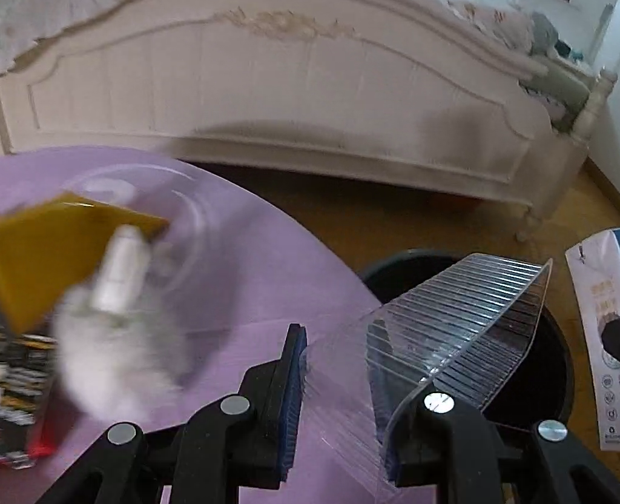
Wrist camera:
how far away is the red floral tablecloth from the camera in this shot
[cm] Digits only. no red floral tablecloth in this image
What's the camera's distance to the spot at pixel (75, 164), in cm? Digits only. 28.1
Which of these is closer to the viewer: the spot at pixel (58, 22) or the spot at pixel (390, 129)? spot at pixel (58, 22)
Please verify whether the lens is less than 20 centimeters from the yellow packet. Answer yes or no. yes
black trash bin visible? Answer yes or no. yes
